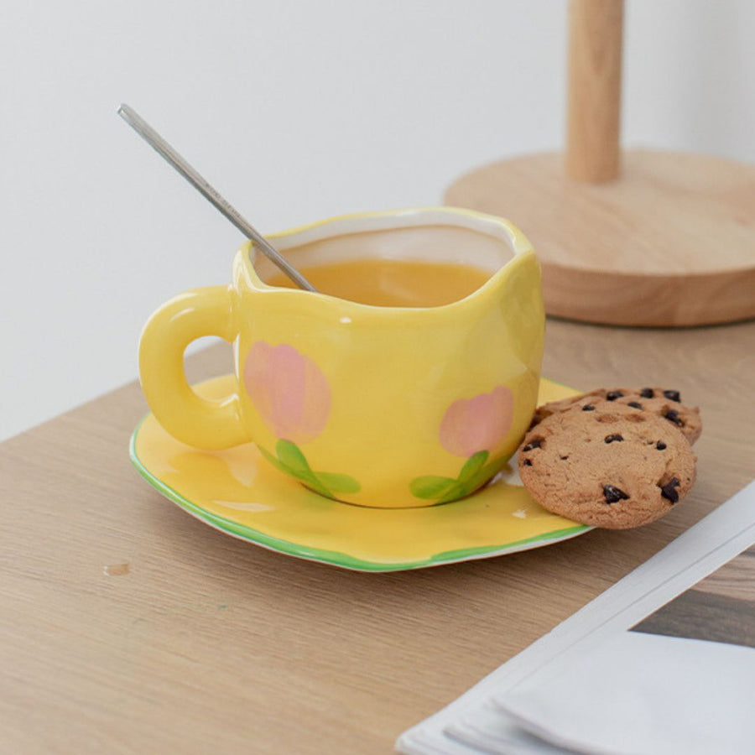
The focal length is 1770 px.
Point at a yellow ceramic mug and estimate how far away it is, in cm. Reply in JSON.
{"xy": [364, 362], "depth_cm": 52.6}
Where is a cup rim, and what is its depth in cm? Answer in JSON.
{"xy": [390, 223], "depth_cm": 59.9}
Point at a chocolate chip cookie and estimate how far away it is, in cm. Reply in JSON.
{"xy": [606, 464], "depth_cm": 53.0}
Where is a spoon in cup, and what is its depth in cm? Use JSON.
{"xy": [210, 194], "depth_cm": 54.7}
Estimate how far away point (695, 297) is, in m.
0.724
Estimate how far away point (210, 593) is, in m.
0.535
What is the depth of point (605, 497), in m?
0.523
